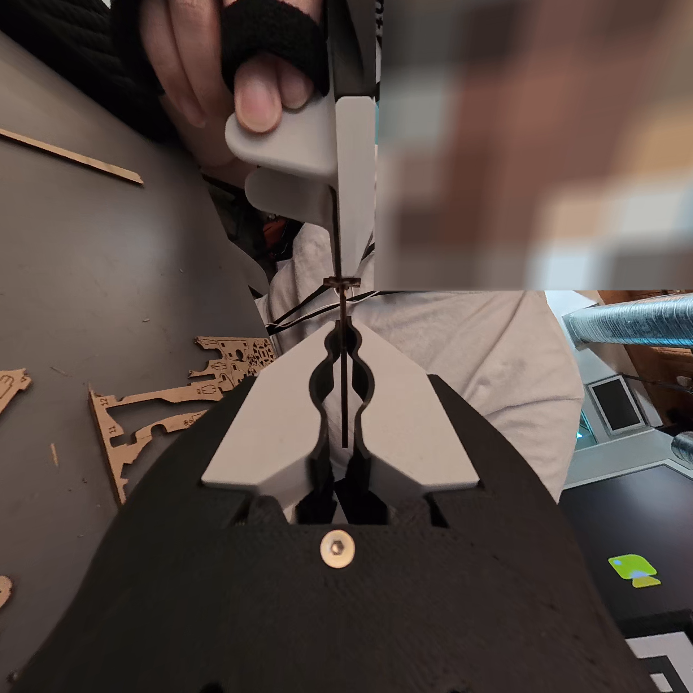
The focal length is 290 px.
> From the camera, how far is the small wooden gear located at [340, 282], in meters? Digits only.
0.135
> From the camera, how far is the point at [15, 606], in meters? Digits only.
0.093
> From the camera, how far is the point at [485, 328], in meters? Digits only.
0.359
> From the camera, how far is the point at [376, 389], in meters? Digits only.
0.090
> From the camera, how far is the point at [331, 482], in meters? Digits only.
0.310
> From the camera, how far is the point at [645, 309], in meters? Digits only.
2.664
